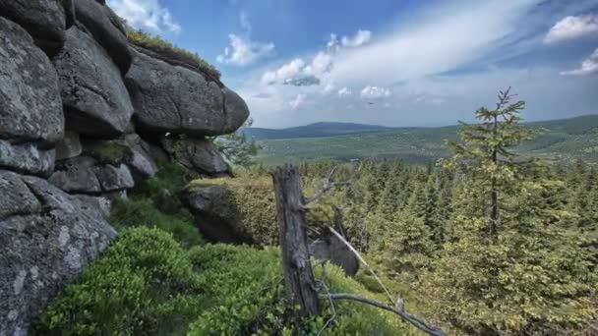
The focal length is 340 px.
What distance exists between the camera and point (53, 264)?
513 cm

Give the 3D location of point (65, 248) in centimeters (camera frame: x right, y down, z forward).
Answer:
(-377, 129, 544)

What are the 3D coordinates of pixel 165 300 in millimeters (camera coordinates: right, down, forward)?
(-2311, 2294, 5840)

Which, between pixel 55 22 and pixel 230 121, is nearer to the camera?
pixel 55 22

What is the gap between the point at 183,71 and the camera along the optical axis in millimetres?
15664

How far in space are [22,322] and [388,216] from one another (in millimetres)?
64131

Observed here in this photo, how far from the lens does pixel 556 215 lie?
14.6 meters

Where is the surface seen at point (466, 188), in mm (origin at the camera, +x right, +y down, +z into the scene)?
(7916, 952, 15898)

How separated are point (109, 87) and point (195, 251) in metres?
5.62

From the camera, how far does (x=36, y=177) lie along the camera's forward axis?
6.34 m

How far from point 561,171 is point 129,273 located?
73290 millimetres

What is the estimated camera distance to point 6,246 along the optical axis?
4492mm

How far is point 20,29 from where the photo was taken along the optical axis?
21.8ft

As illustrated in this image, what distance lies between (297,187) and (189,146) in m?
13.6

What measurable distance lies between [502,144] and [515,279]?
18.9 ft

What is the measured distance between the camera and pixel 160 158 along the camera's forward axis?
49.8ft

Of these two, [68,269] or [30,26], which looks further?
[30,26]

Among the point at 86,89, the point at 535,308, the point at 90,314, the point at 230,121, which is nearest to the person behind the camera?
the point at 90,314

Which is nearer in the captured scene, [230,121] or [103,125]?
[103,125]

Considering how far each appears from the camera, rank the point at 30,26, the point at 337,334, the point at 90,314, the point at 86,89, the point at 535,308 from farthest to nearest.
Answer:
the point at 535,308, the point at 86,89, the point at 30,26, the point at 90,314, the point at 337,334

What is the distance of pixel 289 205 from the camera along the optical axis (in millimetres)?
4145

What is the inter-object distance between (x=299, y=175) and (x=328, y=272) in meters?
3.49

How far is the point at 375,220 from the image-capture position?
65.1m
